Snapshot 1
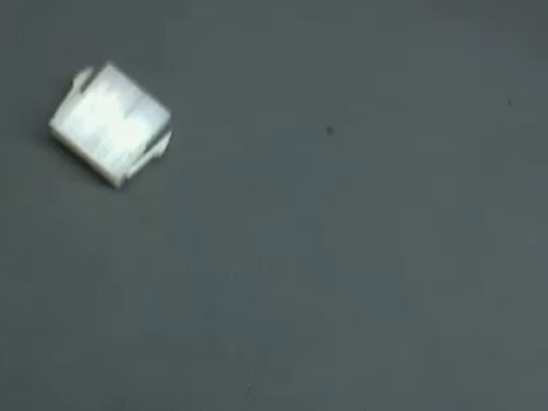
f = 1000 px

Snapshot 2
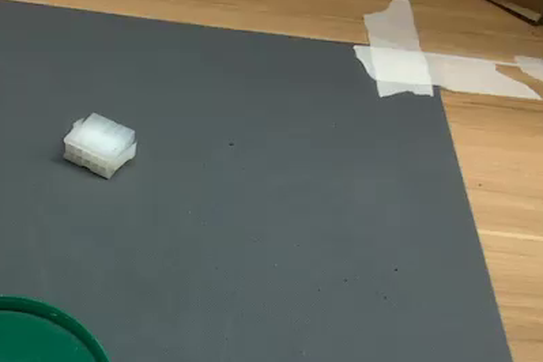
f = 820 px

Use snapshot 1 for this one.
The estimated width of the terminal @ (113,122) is 3.1 centimeters.
